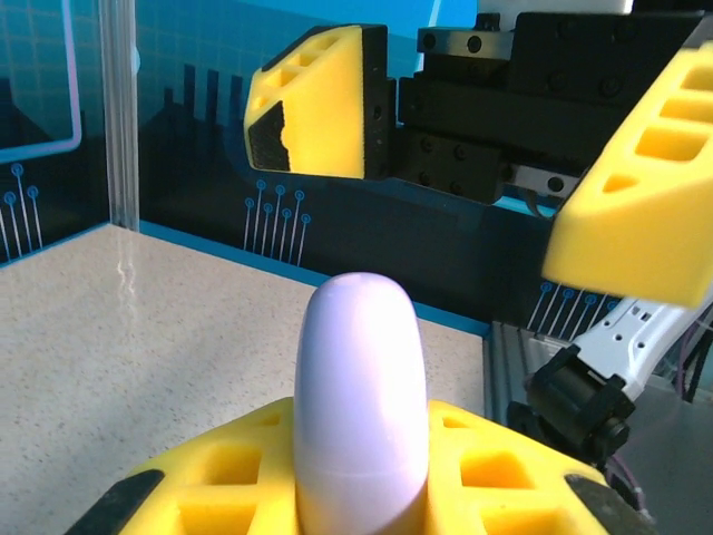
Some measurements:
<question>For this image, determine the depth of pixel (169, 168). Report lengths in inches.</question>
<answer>31.5 in</answer>
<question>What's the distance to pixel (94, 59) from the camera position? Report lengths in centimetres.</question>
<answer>69.5 cm</answer>
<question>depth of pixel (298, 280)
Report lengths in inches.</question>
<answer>30.3 in</answer>
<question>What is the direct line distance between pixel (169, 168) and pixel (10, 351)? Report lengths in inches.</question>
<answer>16.6 in</answer>
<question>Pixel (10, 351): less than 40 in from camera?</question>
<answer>yes</answer>
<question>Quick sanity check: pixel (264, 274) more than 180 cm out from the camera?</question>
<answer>no</answer>
